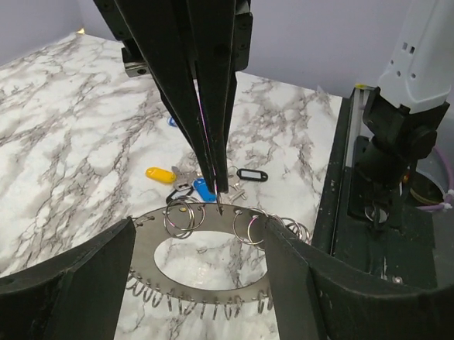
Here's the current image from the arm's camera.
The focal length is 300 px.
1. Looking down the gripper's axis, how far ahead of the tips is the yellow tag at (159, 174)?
22.4 cm.
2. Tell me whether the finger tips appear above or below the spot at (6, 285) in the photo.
Above.
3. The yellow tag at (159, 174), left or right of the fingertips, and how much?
Left 6.9 cm.
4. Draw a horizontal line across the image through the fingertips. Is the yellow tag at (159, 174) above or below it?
Above.
